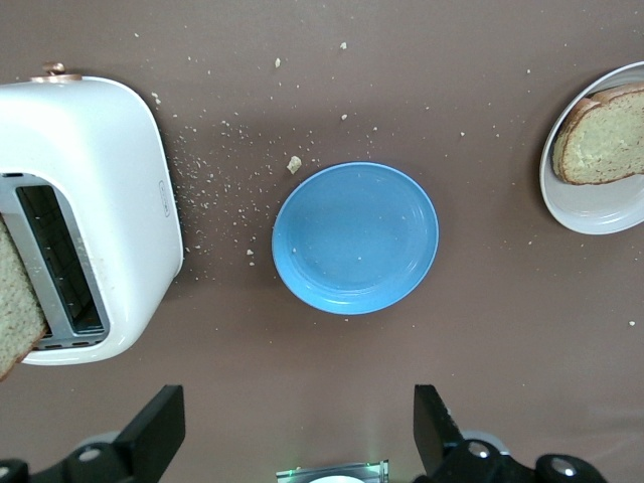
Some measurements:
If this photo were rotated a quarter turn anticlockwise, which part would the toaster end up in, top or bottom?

bottom

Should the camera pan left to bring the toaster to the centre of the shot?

yes

